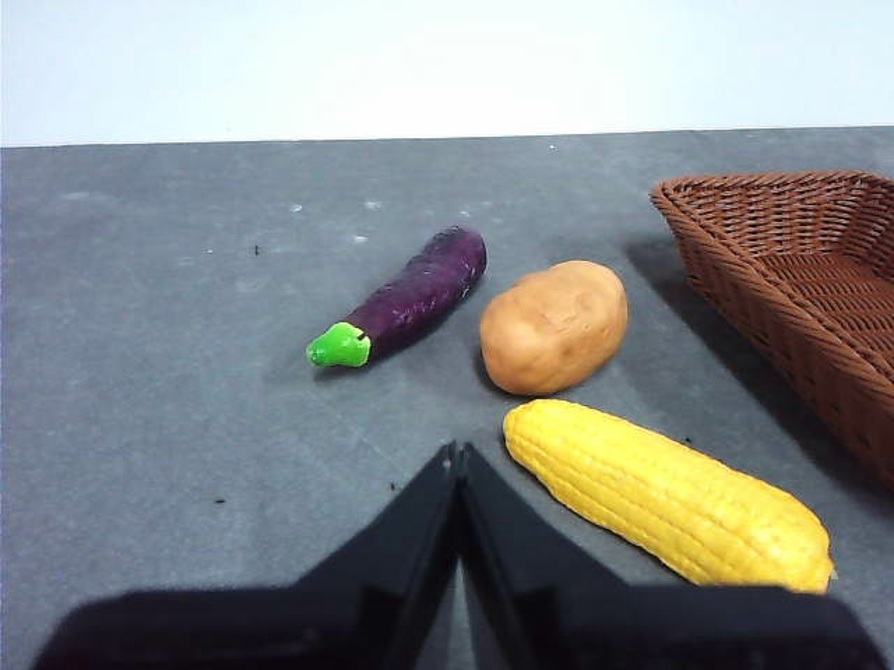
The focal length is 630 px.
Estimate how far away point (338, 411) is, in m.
0.32
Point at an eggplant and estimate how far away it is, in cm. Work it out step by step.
Pixel: (407, 296)
Endpoints: (383, 284), (424, 332)
Apparent size = √((424 − 383)² + (332 − 284)²) = 63 px
Real size ≈ 3.7 cm
Depth = focal length × real size ÷ apparent size = 630 × 3.7 ÷ 63 = 37.0 cm
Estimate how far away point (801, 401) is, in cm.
34.4
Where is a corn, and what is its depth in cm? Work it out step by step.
Pixel: (664, 492)
Endpoints: (504, 428), (830, 578)
Apparent size = √((830 − 504)² + (578 − 428)²) = 359 px
Real size ≈ 13.2 cm
Depth = focal length × real size ÷ apparent size = 630 × 13.2 ÷ 359 = 23.2 cm
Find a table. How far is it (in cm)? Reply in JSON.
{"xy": [169, 391], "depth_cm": 33.1}
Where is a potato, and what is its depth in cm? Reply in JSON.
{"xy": [553, 324], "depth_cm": 31.1}
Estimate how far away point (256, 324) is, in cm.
38.8
